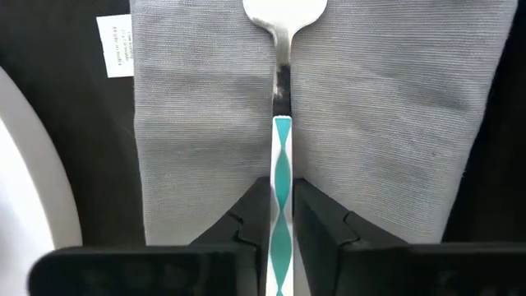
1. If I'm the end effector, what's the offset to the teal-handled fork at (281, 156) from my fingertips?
I'd say 0.1 inches left, 0.7 inches up and 0.1 inches back.
